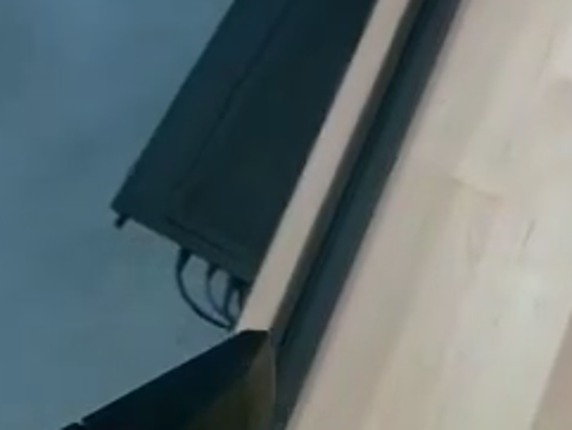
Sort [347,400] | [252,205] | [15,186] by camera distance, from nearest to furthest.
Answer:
[347,400]
[252,205]
[15,186]

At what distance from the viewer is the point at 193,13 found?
1351 mm

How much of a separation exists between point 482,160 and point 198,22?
106.7 centimetres

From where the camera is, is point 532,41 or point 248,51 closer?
point 532,41

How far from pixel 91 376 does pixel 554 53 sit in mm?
1035

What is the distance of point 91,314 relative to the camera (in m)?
1.263

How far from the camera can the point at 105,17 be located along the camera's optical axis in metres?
1.379

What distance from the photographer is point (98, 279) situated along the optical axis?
50.16 inches

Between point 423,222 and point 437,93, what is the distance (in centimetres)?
6.2

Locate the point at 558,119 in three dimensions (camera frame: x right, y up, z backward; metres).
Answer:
(0.128, 0.045, -0.346)

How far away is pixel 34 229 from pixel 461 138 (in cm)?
107.7

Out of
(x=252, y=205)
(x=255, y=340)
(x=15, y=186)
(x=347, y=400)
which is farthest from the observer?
(x=15, y=186)

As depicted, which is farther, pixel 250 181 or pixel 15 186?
pixel 15 186

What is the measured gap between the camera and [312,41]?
30.00 inches

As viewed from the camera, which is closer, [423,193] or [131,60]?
[423,193]

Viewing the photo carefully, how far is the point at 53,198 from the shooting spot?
4.332 feet

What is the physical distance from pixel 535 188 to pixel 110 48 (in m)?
1.132

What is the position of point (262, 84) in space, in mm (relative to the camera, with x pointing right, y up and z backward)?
(-20, 126, -761)

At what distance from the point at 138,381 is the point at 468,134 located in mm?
969

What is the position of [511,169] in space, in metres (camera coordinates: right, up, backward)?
(0.105, 0.021, -0.345)

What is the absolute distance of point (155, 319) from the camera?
124.0cm

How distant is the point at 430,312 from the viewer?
0.337 meters

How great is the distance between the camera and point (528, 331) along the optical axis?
0.327 metres
